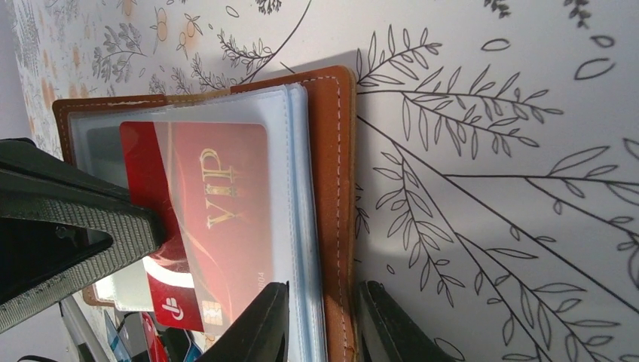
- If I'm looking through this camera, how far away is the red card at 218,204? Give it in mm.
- Around 110 millimetres
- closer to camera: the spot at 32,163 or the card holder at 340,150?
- The card holder at 340,150
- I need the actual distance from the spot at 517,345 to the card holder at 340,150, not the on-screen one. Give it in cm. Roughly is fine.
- Around 6 centimetres
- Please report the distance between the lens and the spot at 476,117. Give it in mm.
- Around 68 millimetres
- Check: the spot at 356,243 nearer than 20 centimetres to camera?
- Yes
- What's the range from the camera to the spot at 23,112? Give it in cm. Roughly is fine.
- Around 55 centimetres
